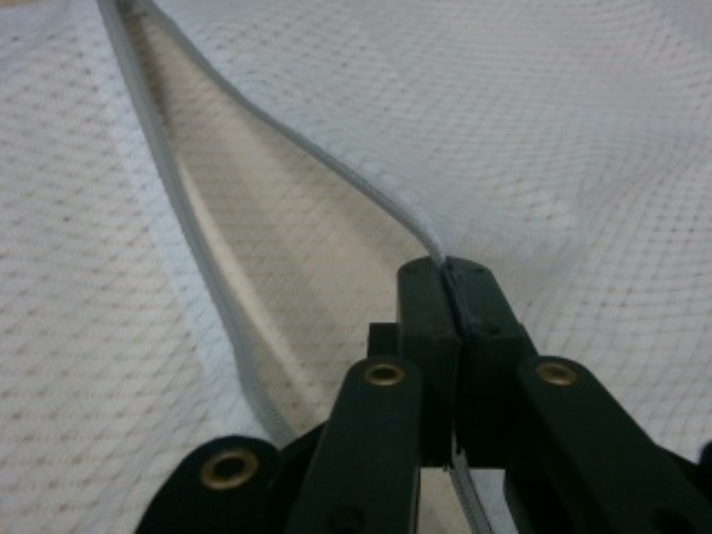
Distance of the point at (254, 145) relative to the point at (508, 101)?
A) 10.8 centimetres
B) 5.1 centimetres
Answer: A
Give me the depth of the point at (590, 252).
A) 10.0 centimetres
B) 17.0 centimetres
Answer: B
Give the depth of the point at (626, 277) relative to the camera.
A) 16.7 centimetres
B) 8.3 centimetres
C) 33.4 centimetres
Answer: A
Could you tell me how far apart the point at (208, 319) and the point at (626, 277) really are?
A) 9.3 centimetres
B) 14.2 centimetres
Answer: B
